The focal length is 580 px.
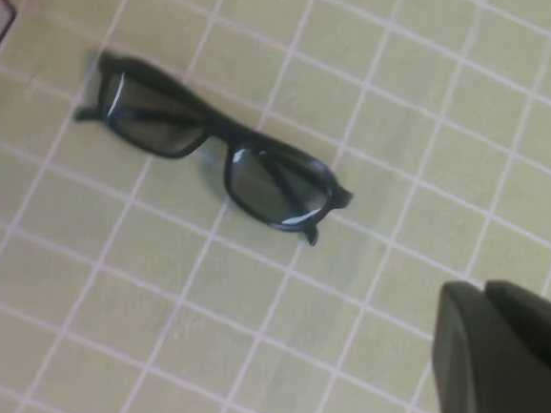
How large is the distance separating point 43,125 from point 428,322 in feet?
0.79

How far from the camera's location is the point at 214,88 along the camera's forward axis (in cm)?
32.8

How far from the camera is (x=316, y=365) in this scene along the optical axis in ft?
1.04

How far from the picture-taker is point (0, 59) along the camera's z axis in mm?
313

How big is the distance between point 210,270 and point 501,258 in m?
0.17

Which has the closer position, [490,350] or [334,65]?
[490,350]

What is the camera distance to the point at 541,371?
8.4cm

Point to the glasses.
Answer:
(223,125)

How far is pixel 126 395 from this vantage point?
0.30 m

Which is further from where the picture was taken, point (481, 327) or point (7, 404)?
point (7, 404)

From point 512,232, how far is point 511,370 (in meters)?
0.28

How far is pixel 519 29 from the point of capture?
36.6 cm

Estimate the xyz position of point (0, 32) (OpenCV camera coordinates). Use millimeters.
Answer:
(-149, -94, 315)

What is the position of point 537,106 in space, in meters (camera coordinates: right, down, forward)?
(0.159, -0.061, 0.360)

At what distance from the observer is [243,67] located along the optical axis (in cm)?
33.2

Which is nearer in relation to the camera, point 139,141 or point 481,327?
point 481,327

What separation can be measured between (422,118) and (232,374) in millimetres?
184

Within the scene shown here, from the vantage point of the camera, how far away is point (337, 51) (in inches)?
13.51
